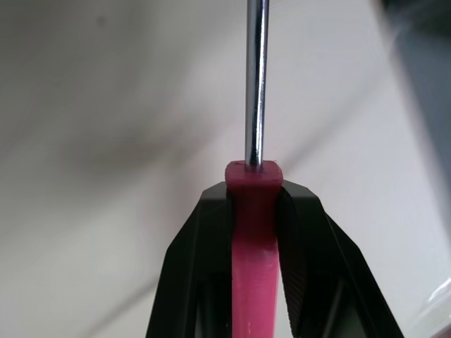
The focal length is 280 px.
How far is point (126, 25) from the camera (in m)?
0.103
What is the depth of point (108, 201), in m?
0.128
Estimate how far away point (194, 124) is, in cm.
12.5
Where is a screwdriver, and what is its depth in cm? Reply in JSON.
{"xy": [256, 91], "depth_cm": 8.2}
